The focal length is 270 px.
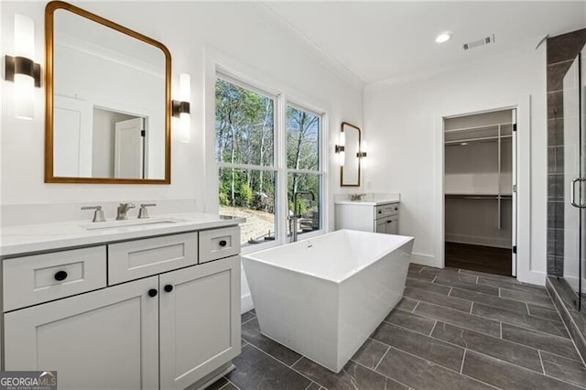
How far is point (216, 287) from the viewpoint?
1470mm

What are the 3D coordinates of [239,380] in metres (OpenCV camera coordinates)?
(-0.31, 1.08, 1.56)

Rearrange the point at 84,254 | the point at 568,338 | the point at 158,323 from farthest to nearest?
1. the point at 568,338
2. the point at 158,323
3. the point at 84,254

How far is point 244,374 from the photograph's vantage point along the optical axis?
5.26ft

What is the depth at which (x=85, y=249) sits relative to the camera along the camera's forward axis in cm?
102

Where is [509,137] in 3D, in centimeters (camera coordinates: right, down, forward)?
(359, -95, 441)

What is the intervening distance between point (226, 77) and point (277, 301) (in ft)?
6.20

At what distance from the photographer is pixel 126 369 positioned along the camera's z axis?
3.72 ft

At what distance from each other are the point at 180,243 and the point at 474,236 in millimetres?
5452

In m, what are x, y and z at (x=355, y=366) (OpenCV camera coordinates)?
(0.39, 1.07, 1.66)

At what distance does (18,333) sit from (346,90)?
156 inches

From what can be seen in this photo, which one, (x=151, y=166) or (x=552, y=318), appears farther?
(x=552, y=318)

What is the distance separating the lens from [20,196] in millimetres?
1281

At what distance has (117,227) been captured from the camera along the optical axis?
4.38 ft

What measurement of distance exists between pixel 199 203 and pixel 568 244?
11.6 feet

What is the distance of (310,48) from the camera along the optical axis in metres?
3.06

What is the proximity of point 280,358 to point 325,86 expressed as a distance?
3.03m

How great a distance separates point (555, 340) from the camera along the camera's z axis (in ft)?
6.35

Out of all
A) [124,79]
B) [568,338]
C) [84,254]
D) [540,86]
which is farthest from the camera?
[540,86]

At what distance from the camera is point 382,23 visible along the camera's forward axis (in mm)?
2674

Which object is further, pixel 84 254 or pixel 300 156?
pixel 300 156

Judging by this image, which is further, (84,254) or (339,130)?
(339,130)

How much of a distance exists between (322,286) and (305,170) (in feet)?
6.01
